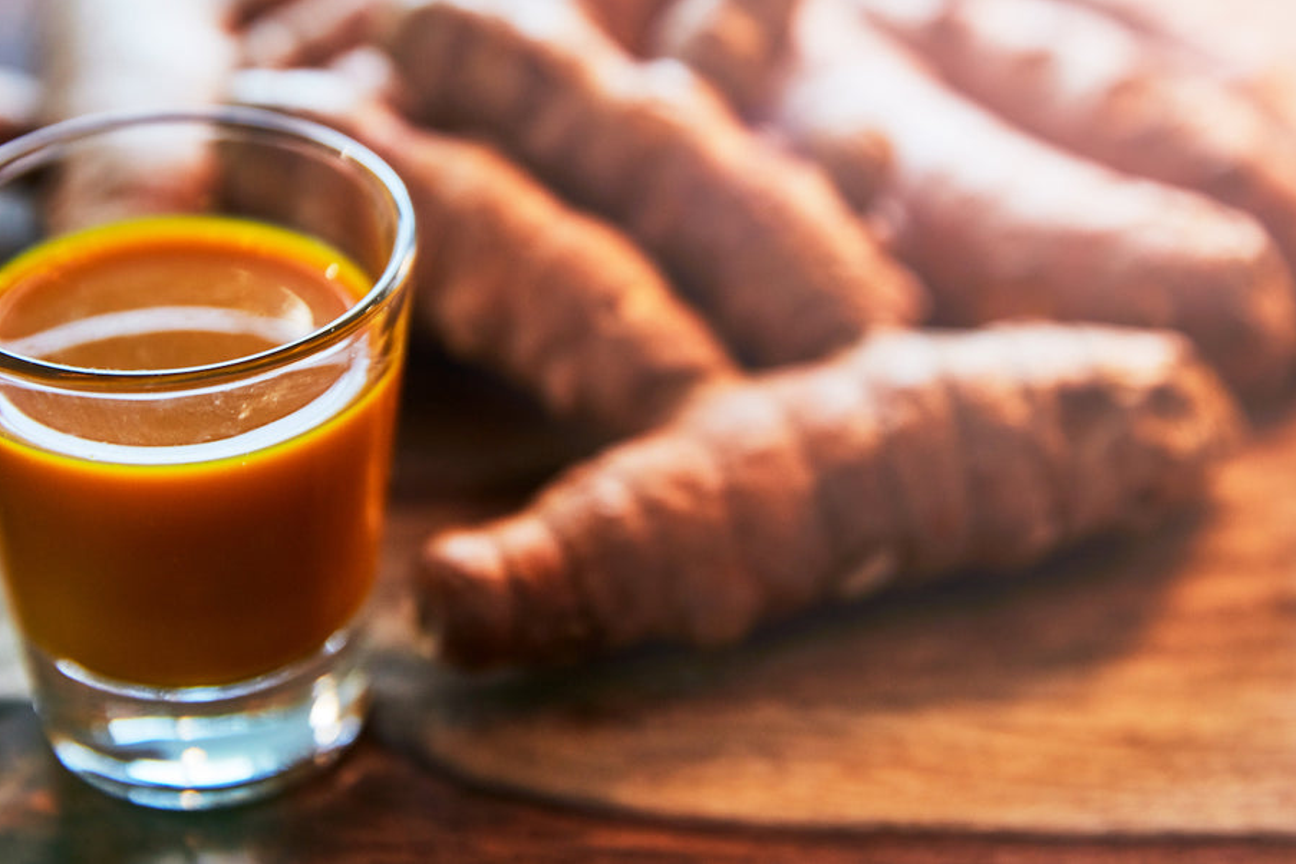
Question: Which is closer: the blurred turmeric root near (833, 490), the clear drinking glass near (171, 451)?
[A] the clear drinking glass
[B] the blurred turmeric root
Answer: A

Question: In this picture, how far from the camera is the orange turmeric juice?
[A] 11 centimeters
[B] 20 centimeters
Answer: B

Question: What depth would a depth sensor at the camera report for pixel (665, 251)?
[A] 199 centimeters
[B] 28 centimeters
[C] 53 centimeters
[D] 103 centimeters
Answer: B

Question: what is distance of pixel (128, 260) to the camera
[A] 7 centimeters
[B] 22 centimeters
[C] 13 centimeters
Answer: B

